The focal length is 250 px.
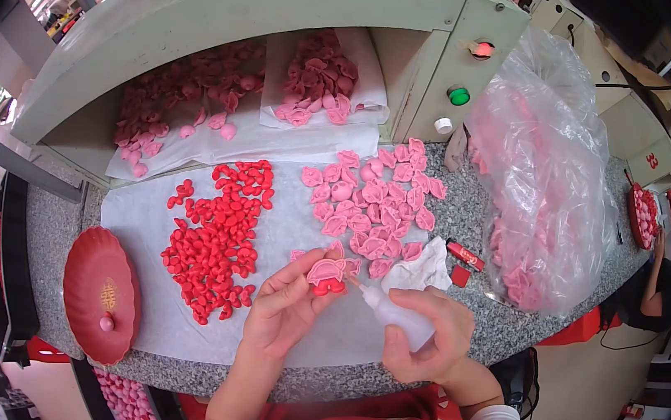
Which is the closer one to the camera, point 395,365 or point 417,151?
point 395,365

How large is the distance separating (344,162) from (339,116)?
76 millimetres

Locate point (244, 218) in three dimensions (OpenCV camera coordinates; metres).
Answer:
(-0.130, 0.011, 0.350)

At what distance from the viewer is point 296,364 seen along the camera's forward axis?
30.4cm

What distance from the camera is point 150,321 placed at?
11.97 inches

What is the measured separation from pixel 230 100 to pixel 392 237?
0.349 metres

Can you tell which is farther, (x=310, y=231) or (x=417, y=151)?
(x=417, y=151)

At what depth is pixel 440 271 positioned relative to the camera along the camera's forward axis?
33.6 centimetres

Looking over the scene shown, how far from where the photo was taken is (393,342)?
168mm

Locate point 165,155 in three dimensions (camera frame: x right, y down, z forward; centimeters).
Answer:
(-30.0, -10.1, 37.0)

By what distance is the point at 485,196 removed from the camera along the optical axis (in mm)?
385

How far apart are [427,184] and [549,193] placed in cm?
26.8

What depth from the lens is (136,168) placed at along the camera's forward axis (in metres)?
0.356

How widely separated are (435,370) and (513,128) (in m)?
0.294

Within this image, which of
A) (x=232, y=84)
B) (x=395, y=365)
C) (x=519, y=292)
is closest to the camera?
(x=395, y=365)

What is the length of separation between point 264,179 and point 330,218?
0.118 meters

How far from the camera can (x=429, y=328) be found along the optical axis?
6.61 inches

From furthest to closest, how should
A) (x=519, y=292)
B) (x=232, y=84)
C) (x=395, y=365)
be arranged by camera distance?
(x=232, y=84), (x=519, y=292), (x=395, y=365)

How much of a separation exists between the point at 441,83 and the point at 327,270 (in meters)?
0.253

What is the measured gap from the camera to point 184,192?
1.189ft

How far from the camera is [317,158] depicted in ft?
1.266

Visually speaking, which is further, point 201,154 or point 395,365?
point 201,154

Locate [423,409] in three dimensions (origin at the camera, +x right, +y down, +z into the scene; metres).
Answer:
(0.173, 0.379, 0.352)
